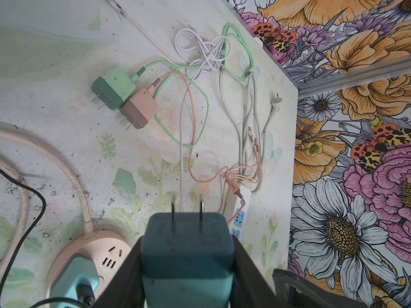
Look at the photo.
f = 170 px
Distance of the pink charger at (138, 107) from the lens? 24.5 cm
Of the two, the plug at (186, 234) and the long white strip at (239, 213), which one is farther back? the long white strip
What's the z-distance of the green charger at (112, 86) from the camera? 22.1 cm
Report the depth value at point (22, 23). 17.6 cm
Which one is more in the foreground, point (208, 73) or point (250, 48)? point (208, 73)
